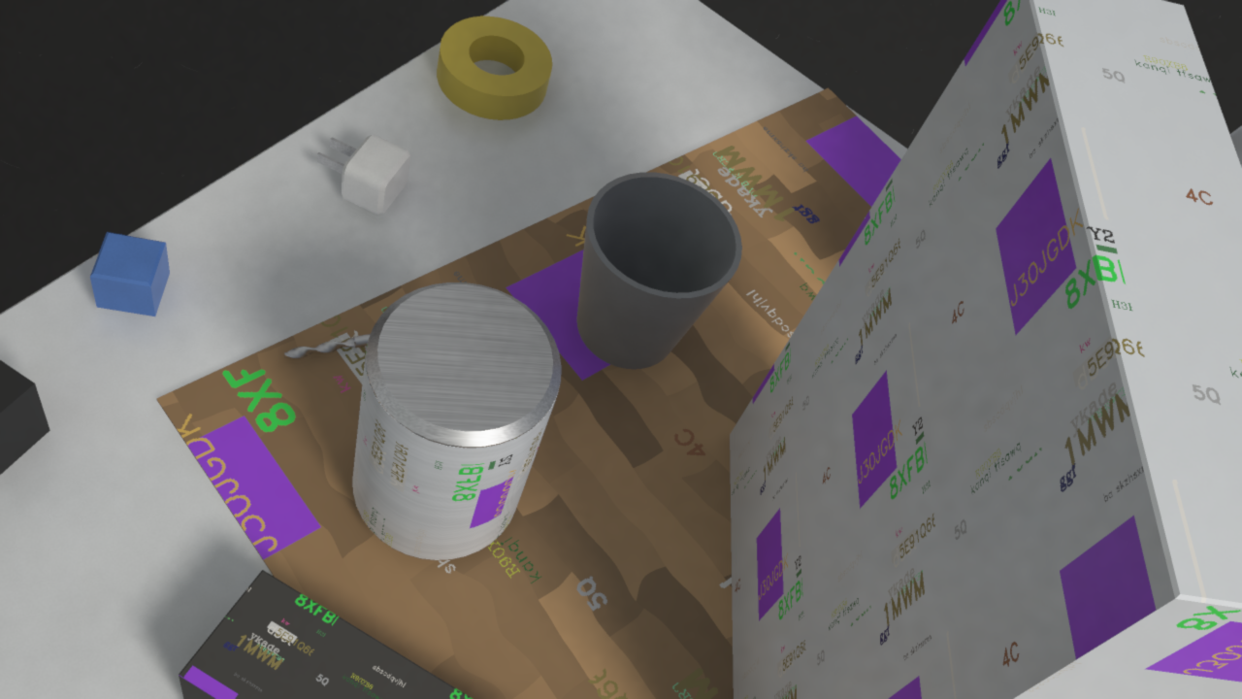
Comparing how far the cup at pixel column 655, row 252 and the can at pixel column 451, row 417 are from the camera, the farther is the cup.
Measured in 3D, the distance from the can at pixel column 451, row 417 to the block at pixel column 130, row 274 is 7.7 inches.
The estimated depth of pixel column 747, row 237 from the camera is 26.0 inches.
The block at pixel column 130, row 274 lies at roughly 20.7 inches from the camera.
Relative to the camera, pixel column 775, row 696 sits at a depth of 17.9 inches.
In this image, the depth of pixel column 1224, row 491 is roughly 10.0 inches.
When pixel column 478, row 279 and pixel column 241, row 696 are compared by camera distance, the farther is pixel column 478, row 279.
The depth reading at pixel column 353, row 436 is 21.0 inches.
